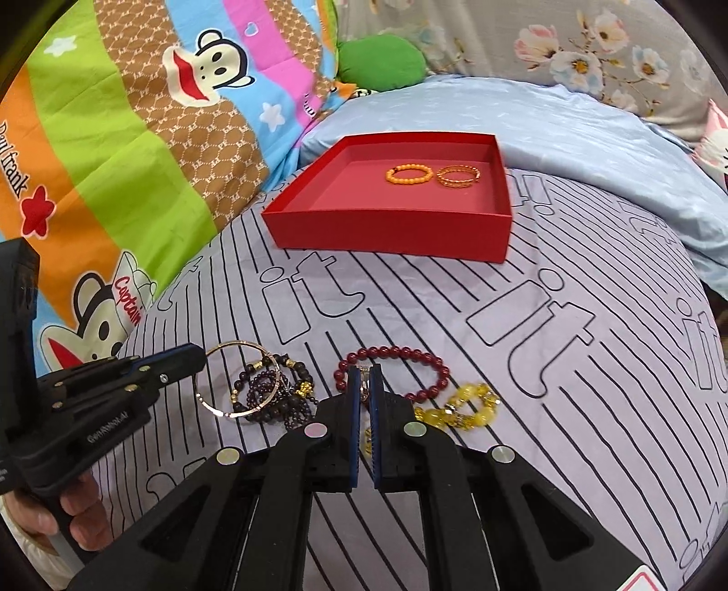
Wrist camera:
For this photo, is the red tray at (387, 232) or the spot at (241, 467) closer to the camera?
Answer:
the spot at (241, 467)
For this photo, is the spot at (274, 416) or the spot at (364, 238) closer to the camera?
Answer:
the spot at (274, 416)
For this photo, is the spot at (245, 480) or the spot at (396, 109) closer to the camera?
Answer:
the spot at (245, 480)
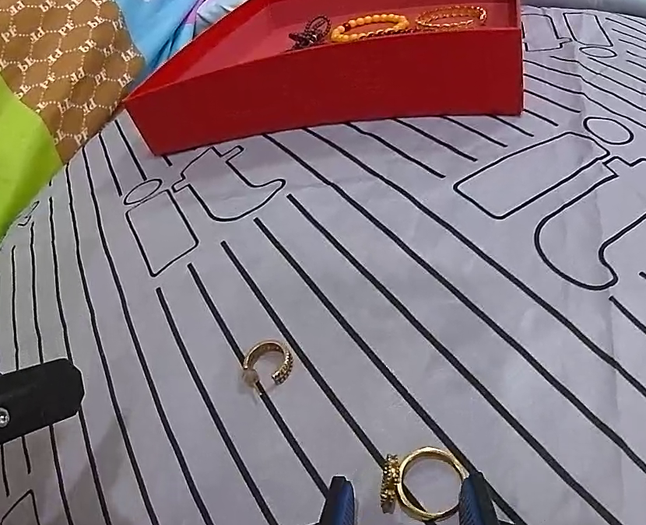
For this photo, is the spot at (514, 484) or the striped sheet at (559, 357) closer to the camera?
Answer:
the spot at (514, 484)
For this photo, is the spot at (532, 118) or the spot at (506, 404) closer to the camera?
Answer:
the spot at (506, 404)
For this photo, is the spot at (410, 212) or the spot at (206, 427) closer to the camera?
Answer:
the spot at (206, 427)
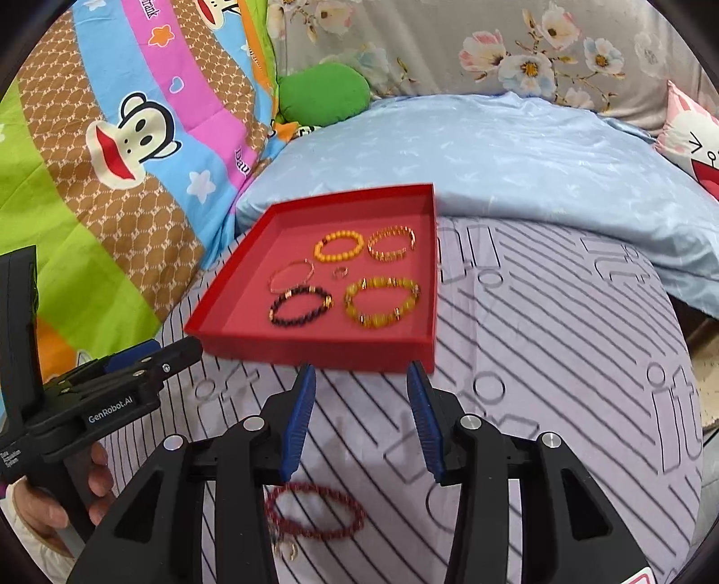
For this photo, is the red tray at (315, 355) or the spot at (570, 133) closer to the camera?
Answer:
the red tray at (315, 355)
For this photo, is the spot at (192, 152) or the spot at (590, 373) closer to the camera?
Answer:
the spot at (590, 373)
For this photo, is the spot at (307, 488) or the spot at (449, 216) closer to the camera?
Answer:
the spot at (307, 488)
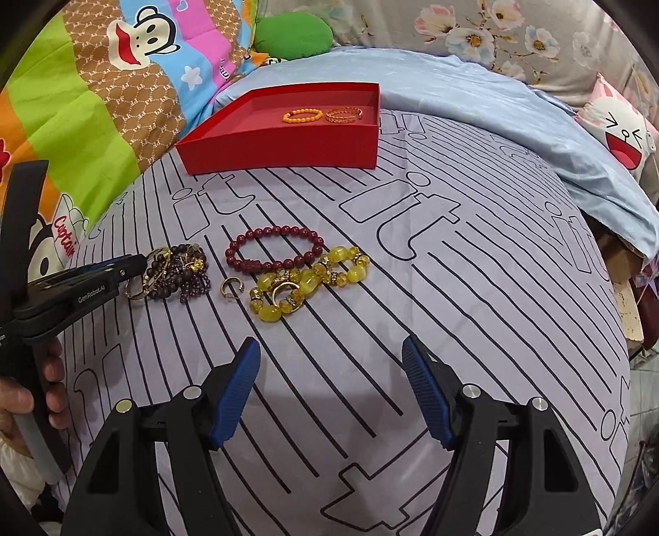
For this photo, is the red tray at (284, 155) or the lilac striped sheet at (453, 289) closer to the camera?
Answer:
the lilac striped sheet
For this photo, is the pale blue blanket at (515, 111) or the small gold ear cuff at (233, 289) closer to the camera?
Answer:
the small gold ear cuff
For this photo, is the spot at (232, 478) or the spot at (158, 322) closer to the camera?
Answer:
the spot at (232, 478)
